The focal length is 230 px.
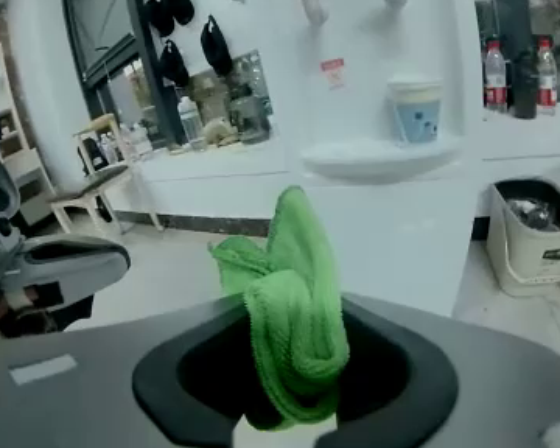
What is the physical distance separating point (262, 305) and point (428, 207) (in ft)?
1.094

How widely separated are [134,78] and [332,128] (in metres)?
1.540

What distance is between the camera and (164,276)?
3.117 feet

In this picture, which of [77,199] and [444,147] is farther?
[77,199]

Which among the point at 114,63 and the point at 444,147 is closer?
the point at 444,147

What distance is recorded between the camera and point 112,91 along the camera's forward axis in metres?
1.353

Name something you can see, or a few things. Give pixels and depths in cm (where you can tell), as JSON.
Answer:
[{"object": "cloth", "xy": [291, 308], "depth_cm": 9.4}, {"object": "small bin", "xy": [534, 235]}]

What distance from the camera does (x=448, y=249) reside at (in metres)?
0.352

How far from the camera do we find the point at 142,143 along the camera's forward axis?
3.650 feet

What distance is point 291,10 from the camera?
9.60 inches

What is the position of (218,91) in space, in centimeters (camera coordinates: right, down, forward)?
(-31.7, -64.8, 102.4)

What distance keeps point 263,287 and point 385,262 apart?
0.385 m

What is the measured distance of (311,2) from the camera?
0.200 m

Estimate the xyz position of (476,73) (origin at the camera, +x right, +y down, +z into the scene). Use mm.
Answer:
(240, -171, 189)

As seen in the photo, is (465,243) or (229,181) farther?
(229,181)

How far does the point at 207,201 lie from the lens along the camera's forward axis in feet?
3.293

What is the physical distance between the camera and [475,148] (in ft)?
0.801

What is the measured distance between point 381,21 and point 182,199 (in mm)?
1068
